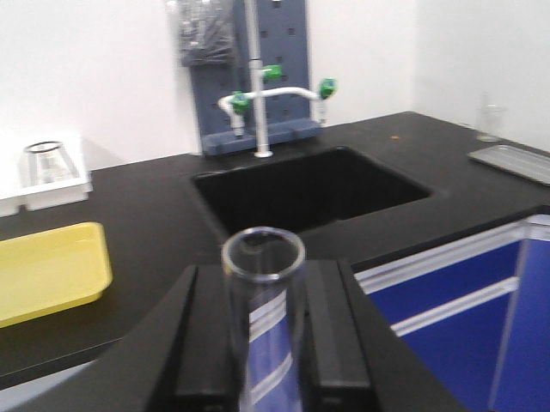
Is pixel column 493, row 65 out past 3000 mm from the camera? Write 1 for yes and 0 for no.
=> 0
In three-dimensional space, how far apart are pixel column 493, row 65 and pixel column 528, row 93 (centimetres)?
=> Roughly 14.0 cm in a straight line.
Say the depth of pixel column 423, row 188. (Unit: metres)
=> The camera is 1.018 m from pixel column 423, row 188.
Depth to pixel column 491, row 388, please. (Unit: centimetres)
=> Approximately 116.7 cm.
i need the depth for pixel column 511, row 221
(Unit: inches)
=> I'd say 35.2 in.
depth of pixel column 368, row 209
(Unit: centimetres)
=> Somewhere near 123.3 cm.
